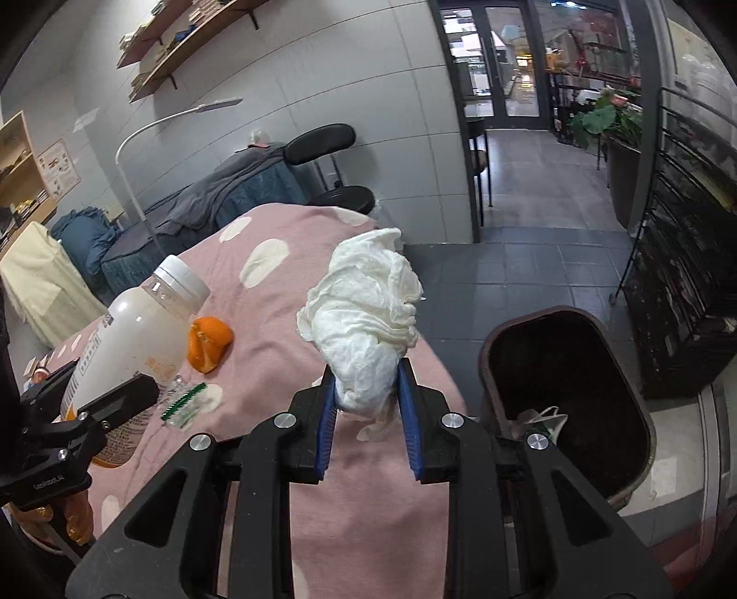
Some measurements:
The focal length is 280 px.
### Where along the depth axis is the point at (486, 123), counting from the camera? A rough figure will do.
129 inches

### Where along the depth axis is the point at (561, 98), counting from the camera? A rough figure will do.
92 inches

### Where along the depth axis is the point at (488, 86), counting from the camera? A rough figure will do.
112 inches

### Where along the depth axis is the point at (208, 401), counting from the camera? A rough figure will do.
9 inches

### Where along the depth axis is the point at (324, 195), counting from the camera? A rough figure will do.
45 inches

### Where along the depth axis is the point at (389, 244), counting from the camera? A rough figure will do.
5 inches

